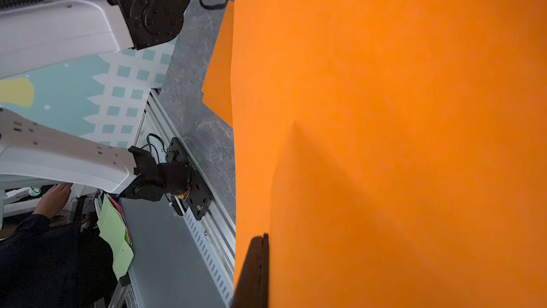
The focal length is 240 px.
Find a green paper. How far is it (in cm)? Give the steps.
Location: (111, 224)
Edges: (102, 205), (127, 269)
Size in the image = √((127 − 102)² + (269 − 205)²) = 69 px
Real size ≈ 23.9 cm
Distance = focal length × real size ÷ size in the image = 240 × 23.9 ÷ 69 = 83.1 cm
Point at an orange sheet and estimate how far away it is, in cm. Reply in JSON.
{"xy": [217, 100], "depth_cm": 49.4}
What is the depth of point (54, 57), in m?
0.243
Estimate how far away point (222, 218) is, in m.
0.464
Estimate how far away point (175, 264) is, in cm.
56.8
